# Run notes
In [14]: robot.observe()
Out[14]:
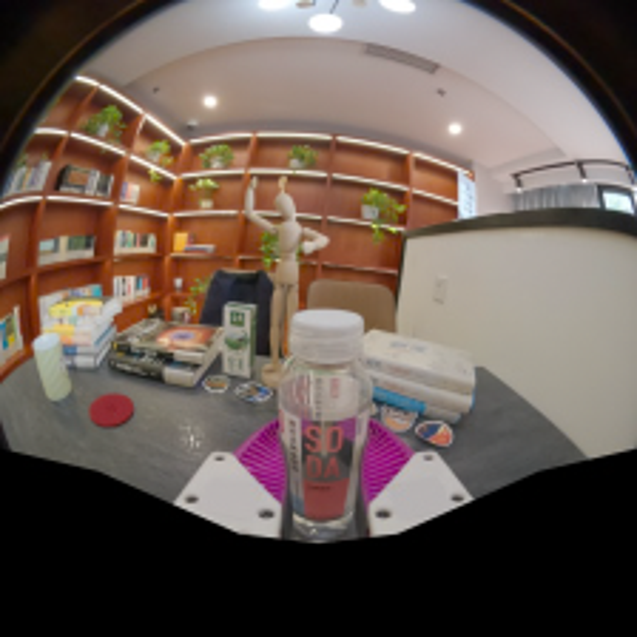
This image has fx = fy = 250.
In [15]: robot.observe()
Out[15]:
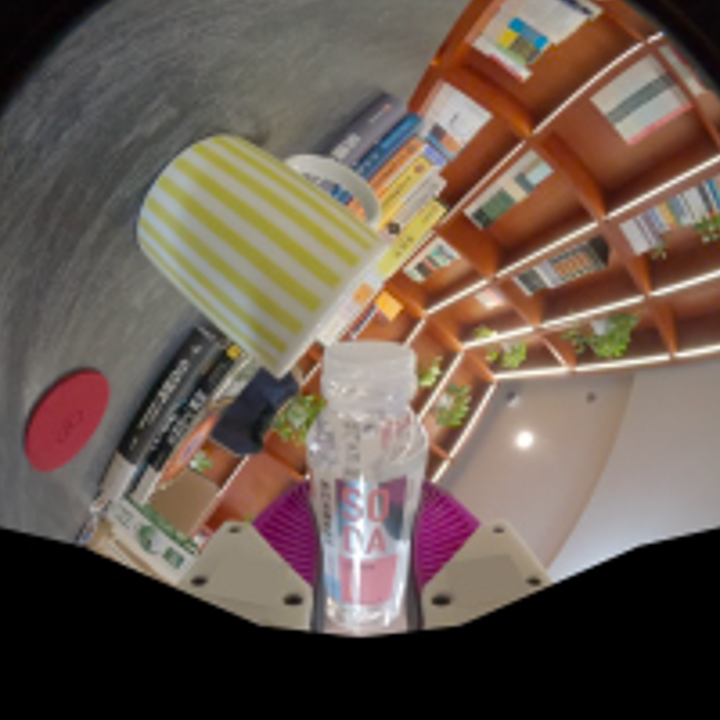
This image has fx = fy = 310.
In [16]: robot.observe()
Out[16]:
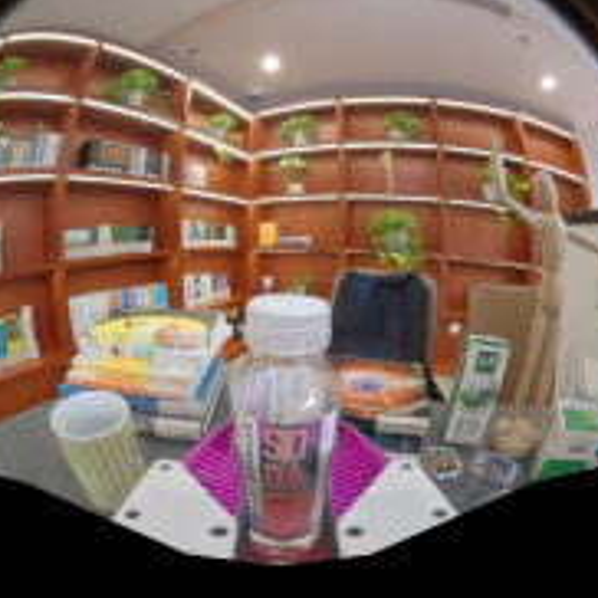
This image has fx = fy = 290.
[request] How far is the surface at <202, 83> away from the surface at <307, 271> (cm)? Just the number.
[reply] 180
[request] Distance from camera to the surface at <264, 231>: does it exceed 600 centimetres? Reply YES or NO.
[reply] NO.
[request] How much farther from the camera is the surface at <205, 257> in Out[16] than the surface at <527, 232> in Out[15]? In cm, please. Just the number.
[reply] 78
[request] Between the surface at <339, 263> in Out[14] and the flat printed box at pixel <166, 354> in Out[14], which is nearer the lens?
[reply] flat printed box at pixel <166, 354> in Out[14]
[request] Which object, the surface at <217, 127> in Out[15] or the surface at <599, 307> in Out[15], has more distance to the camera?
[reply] surface at <599, 307> in Out[15]
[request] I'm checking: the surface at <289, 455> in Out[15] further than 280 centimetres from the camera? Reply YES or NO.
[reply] NO.
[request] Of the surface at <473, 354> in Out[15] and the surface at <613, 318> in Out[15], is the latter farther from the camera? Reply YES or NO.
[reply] NO.
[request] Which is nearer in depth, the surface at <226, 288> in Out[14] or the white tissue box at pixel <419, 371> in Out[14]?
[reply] white tissue box at pixel <419, 371> in Out[14]
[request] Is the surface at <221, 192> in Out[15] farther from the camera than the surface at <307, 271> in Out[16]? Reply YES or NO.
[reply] NO.
